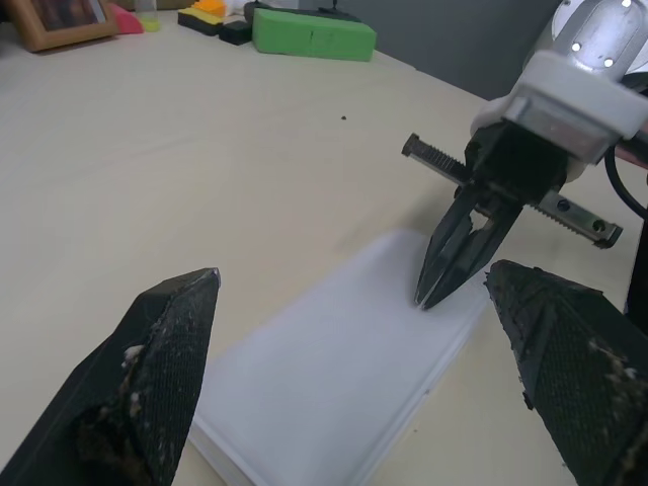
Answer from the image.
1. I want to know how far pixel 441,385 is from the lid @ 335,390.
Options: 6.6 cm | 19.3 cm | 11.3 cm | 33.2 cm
6.6 cm
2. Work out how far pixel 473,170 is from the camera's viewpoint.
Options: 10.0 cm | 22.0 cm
22.0 cm
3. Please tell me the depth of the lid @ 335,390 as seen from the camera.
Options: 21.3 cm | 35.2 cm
21.3 cm
